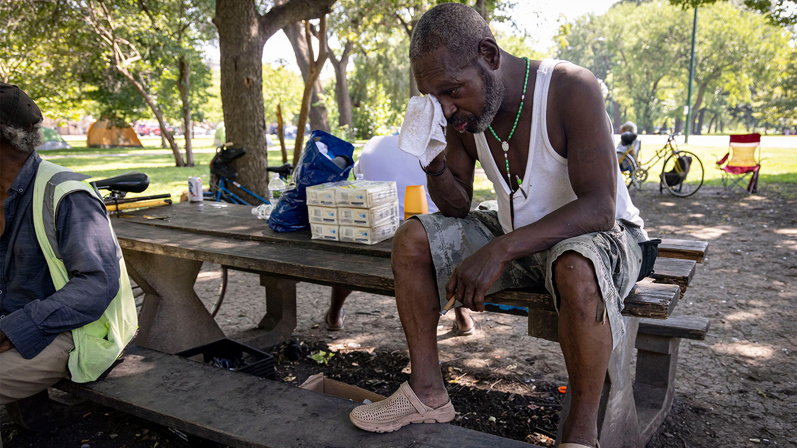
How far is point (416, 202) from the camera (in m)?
2.861
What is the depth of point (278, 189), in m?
4.465
